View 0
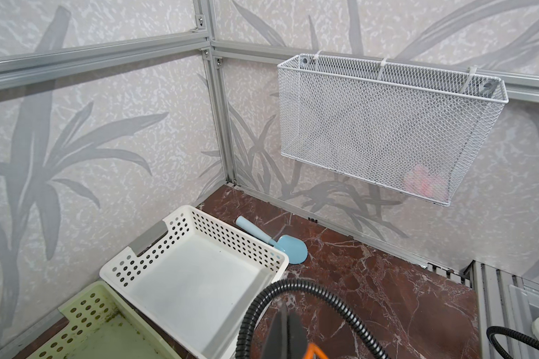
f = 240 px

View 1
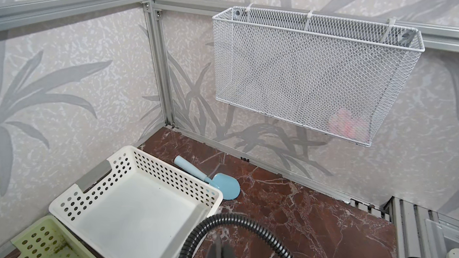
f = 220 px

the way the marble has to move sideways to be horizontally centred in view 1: left.
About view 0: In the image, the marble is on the right.
